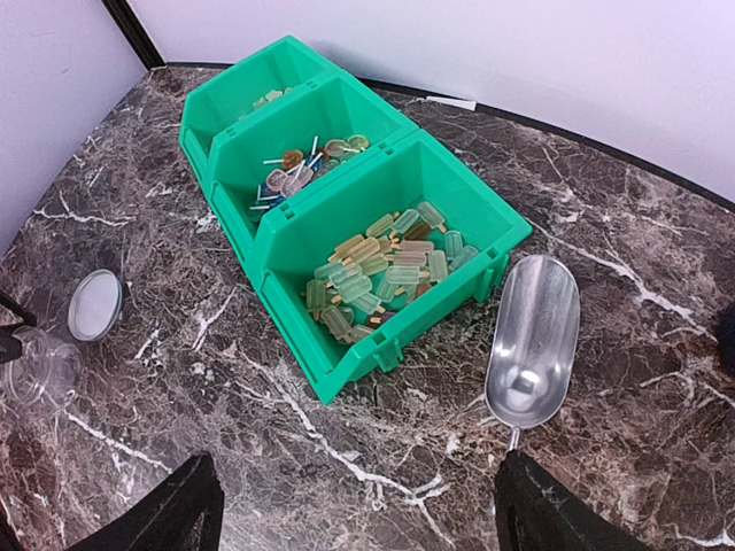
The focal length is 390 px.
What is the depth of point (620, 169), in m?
0.33
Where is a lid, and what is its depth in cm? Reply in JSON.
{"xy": [95, 304], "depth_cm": 37.7}
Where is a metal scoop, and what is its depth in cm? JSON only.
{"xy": [532, 356], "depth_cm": 25.1}
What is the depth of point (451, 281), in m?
0.24
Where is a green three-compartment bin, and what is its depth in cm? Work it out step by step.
Pixel: (407, 169)
Opposite edges: (240, 260), (438, 143)
Apparent size = sqrt((438 - 240)^2 + (260 - 143)^2) = 230 px
Real size: about 18.5 cm
Distance from the camera = focal length * real size / apparent size = 390 * 18.5 / 230 = 31.4 cm
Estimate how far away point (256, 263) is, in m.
0.30
